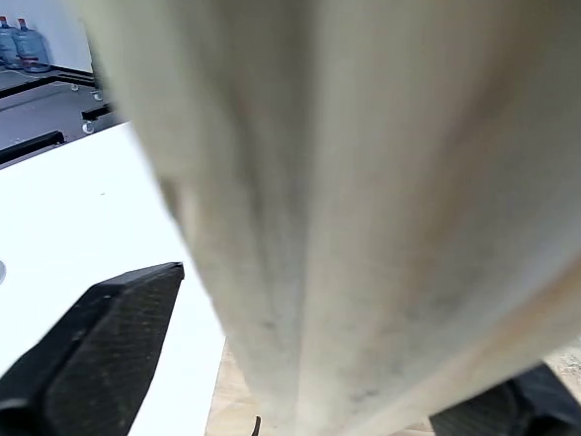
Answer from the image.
[INFO] farther of the spot at pixel (356, 108) and the spot at pixel (469, 254): The spot at pixel (356, 108)
[INFO] camera depth of the spot at pixel (503, 33): 6.5 centimetres
[INFO] measured depth of the spot at pixel (143, 368): 7.0 centimetres
[INFO] the spot at pixel (411, 98) z-depth: 6.9 centimetres
